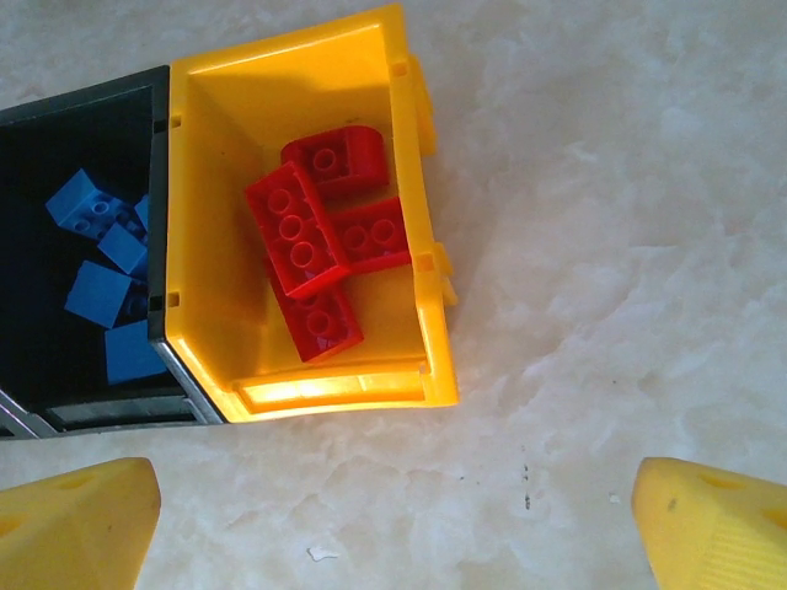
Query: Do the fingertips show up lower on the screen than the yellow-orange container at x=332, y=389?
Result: yes
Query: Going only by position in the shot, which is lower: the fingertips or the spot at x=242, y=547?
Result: the spot at x=242, y=547
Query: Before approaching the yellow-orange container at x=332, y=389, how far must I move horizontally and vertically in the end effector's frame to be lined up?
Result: left 1.1 in and down 2.6 in
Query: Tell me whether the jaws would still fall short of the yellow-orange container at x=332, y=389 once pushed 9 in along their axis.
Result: no
